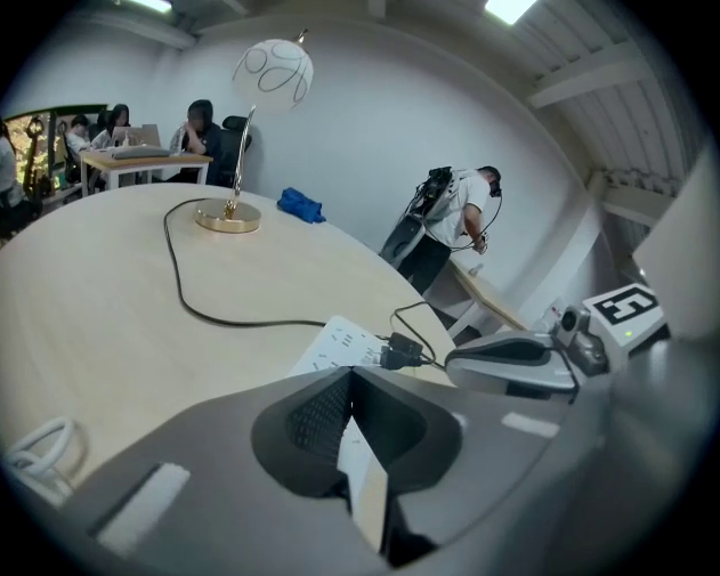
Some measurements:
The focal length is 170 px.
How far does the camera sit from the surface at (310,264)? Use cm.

Depth: 31.4cm.

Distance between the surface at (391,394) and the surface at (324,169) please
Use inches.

Somewhere around 65.1in.

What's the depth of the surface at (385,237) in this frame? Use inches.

The surface at (385,237) sits about 62.0in away.

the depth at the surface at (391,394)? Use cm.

I'd estimate 7.1cm.

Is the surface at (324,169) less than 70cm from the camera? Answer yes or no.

No.

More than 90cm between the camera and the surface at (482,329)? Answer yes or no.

Yes.

